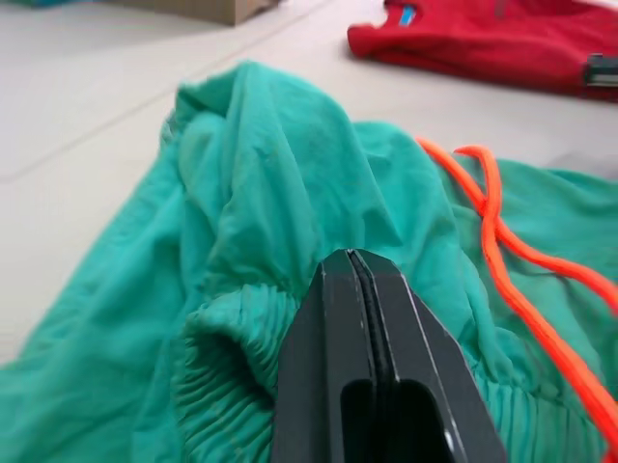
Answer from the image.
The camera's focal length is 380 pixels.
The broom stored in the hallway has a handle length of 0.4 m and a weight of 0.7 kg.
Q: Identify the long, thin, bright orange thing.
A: An orange cord
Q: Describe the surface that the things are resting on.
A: A flat, whitish surface with faint seams
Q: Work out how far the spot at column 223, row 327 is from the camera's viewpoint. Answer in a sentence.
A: I'd estimate 2.9 inches.
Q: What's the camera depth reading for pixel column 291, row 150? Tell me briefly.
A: Somewhere near 4.1 inches.
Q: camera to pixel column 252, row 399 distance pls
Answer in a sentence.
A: I'd estimate 3.0 inches.
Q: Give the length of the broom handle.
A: The broom handle is 0.4 m long.
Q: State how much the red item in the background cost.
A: The photo can't show what the red item cost.
